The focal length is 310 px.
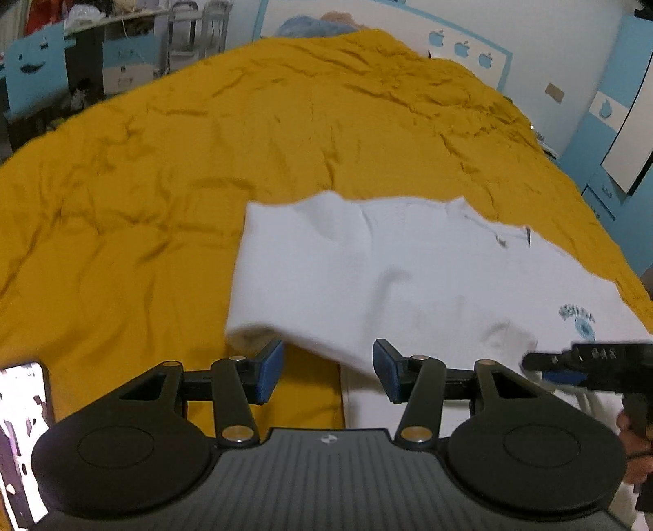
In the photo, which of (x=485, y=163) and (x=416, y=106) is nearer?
(x=485, y=163)

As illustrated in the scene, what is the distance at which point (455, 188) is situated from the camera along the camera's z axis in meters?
0.51

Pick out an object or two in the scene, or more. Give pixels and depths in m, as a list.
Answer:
- white T-shirt [408,277]: 0.313 m
- wrinkled mustard bedspread [172,171]: 0.348 m

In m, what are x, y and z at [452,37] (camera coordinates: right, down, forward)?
(0.781, -1.461, 1.355)

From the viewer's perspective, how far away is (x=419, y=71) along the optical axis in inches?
45.45

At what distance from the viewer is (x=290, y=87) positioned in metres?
0.75

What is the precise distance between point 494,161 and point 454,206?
1.364 feet

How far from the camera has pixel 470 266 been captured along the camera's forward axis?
0.36 m

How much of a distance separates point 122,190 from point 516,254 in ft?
1.85

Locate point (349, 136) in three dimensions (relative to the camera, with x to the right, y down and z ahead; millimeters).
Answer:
(44, -263, 550)

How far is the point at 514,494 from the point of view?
1.46 inches

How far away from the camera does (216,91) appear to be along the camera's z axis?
612 mm

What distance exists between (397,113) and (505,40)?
4.997 feet

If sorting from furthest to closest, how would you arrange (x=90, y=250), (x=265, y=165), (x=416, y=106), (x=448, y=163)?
(x=416, y=106), (x=448, y=163), (x=265, y=165), (x=90, y=250)

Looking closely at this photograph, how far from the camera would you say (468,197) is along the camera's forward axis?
0.50 meters

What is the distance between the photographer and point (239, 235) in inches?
11.77

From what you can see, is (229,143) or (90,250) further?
(229,143)

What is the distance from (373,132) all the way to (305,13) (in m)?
1.47
